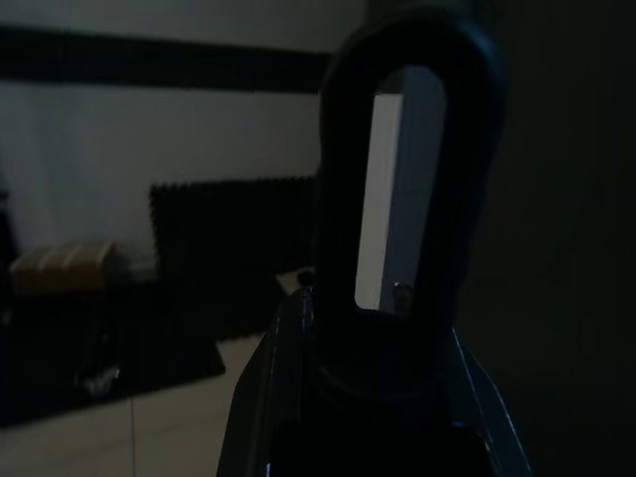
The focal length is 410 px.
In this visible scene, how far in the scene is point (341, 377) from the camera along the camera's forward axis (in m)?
0.065

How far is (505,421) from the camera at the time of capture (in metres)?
0.065

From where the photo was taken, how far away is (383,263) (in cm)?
93.9

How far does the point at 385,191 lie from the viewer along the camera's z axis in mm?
905
